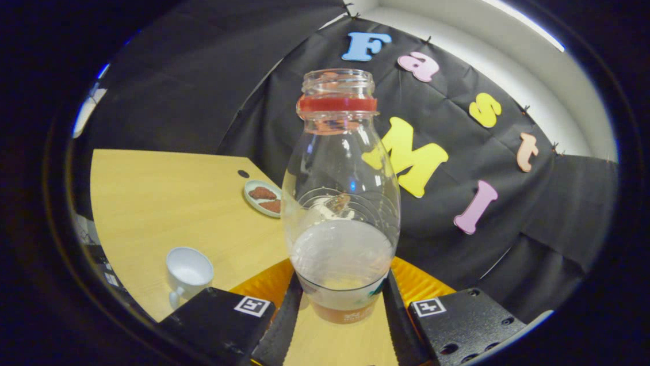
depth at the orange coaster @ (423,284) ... 85 mm
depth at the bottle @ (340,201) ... 77 mm
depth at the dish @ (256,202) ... 620 mm
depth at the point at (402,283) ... 91 mm
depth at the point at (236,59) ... 706 mm
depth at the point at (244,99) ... 955 mm
